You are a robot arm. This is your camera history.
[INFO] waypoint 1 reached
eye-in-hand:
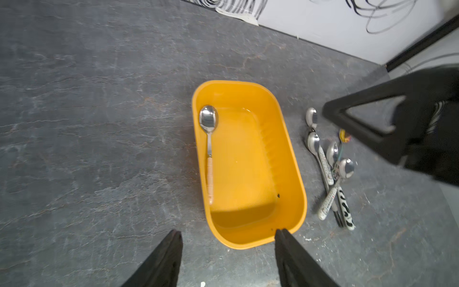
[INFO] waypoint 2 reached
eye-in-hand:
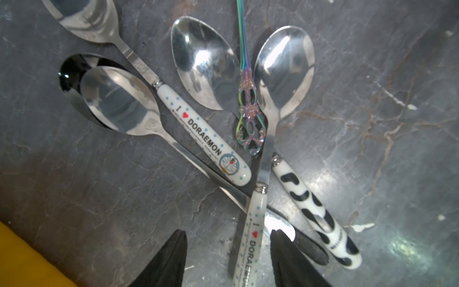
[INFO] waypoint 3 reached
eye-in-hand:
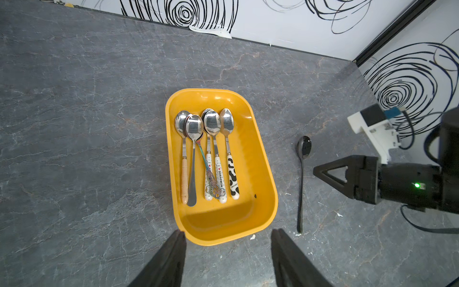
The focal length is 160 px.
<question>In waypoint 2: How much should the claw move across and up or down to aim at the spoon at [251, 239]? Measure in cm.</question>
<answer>1.5 to the right / 1.1 down</answer>
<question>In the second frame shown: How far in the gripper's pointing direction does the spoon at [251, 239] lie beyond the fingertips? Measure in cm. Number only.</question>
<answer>0.6</answer>
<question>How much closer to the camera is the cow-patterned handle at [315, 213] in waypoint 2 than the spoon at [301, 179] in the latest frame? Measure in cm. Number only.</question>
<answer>27.0</answer>
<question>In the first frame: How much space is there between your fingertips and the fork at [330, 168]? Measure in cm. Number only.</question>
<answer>38.0</answer>
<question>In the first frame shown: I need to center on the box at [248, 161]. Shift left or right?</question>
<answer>right</answer>
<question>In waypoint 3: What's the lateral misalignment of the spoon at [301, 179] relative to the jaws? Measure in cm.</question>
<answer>17.2 to the right</answer>
